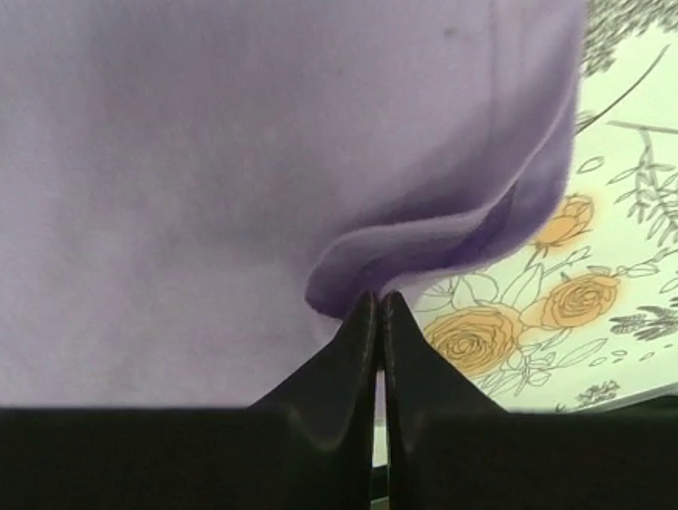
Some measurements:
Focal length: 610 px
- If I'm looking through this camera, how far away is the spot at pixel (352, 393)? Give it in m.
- 0.087 m
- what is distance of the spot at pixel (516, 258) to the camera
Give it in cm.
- 18.1 cm
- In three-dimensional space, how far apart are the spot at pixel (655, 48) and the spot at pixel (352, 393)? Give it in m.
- 0.114 m
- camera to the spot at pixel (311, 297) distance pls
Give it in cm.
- 17.6 cm
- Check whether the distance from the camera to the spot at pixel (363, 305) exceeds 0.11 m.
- Yes
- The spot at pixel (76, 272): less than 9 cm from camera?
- No
